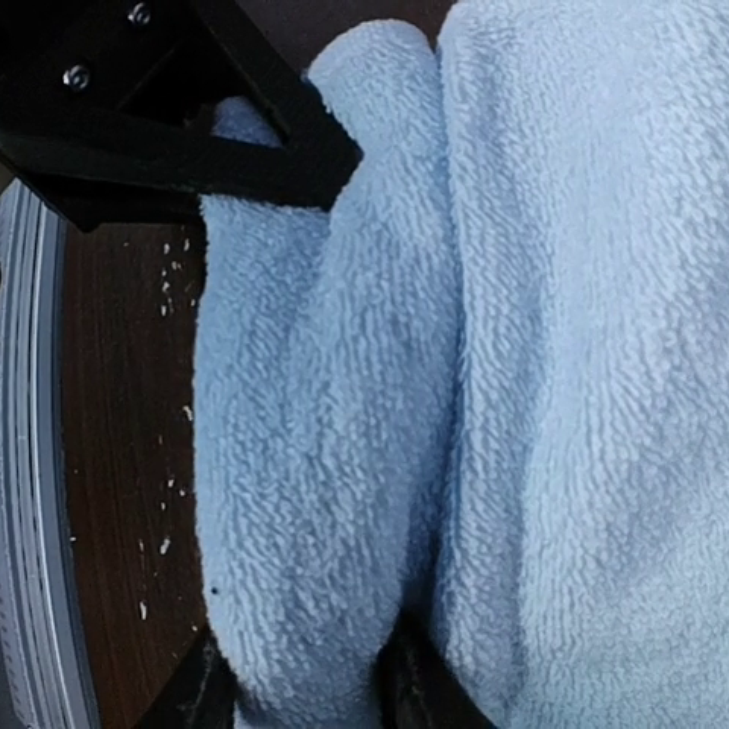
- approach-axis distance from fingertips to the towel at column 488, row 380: 1.0cm
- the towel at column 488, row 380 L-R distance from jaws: 2.8cm right
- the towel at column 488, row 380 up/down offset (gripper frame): 5.2cm up
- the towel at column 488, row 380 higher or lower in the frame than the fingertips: higher
